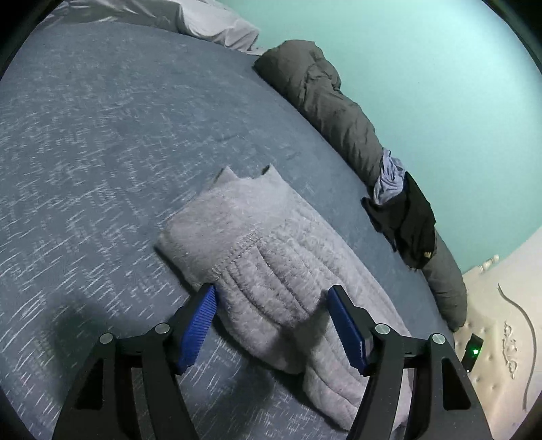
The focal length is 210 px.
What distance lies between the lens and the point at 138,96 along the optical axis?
17.0 cm

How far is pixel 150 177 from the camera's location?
0.145 m

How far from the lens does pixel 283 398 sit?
5.22 inches

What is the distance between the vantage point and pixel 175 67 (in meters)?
0.265

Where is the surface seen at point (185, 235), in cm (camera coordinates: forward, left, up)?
(12.2, 5.3, -0.2)

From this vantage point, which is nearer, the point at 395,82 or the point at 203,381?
the point at 203,381

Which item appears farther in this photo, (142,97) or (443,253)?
(443,253)

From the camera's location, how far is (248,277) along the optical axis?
0.120 metres

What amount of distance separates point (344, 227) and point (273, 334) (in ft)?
0.980

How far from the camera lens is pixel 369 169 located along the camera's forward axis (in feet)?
2.213

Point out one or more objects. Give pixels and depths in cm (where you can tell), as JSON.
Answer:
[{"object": "blue bed cover", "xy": [118, 135], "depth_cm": 13.4}, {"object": "pale padded headboard", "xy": [501, 321]}, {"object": "fluffy pale grey garment", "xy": [258, 237], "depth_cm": 12.6}]

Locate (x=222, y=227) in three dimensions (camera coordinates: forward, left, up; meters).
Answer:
(0.125, 0.030, 0.002)

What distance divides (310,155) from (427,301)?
832mm

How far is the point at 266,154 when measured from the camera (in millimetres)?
313

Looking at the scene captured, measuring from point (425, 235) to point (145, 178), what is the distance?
3.096 ft

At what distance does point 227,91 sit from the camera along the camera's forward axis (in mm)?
355

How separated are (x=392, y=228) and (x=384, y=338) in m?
0.742

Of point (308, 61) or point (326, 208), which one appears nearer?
point (326, 208)
